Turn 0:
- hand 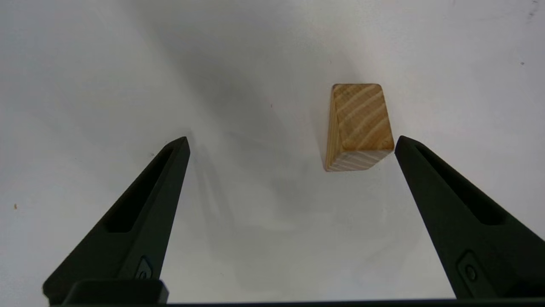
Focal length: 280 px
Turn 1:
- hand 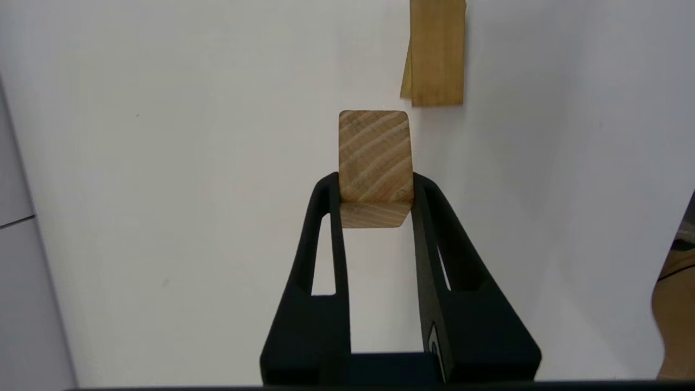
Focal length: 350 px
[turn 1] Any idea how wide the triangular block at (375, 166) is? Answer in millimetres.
About 24 mm.
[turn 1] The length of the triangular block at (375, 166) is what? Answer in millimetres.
Somewhere around 44 mm.
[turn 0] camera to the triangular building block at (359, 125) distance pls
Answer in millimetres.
It's roughly 128 mm from the lens.
